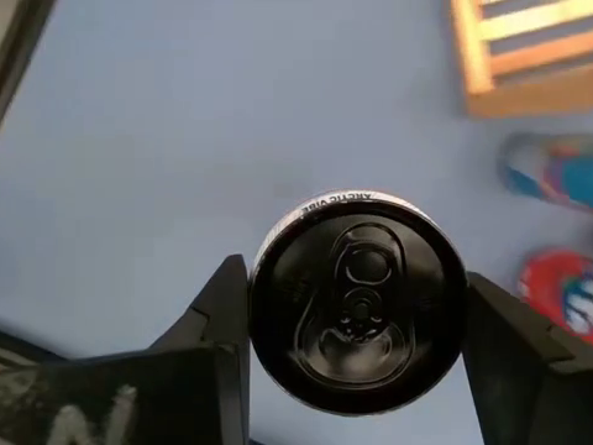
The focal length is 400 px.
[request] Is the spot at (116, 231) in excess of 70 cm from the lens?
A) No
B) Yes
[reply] A)
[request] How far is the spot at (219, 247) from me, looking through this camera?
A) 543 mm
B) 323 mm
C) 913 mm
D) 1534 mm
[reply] B)
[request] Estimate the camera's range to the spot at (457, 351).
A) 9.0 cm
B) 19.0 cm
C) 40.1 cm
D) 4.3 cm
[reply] A)
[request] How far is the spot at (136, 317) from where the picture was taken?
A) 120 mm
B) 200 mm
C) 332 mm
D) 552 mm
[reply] C)
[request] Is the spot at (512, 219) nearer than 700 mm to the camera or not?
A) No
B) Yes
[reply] B)
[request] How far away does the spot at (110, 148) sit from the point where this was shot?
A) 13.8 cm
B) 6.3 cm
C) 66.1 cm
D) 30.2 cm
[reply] D)
